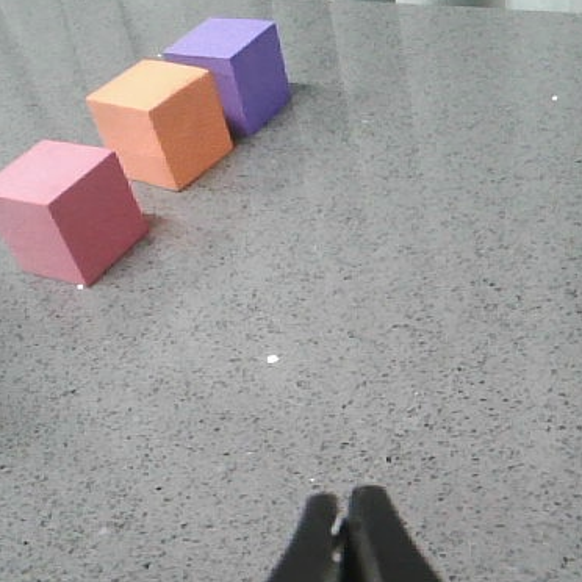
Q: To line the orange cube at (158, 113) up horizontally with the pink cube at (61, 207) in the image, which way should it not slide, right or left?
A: right
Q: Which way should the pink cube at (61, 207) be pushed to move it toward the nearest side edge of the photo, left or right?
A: left
